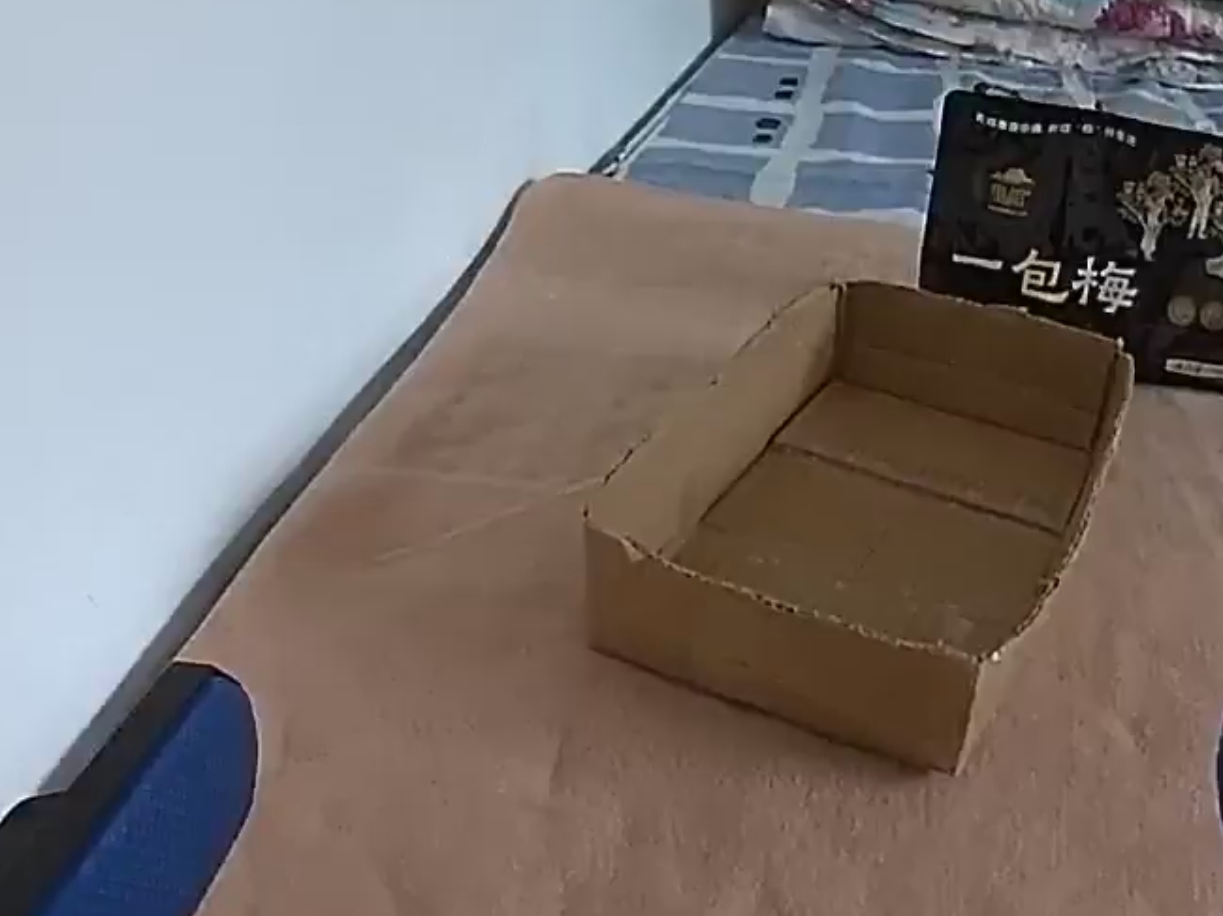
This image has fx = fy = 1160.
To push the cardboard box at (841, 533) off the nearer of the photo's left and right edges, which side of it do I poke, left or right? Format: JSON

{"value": "left"}

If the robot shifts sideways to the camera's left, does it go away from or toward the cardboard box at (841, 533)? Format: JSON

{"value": "away from"}

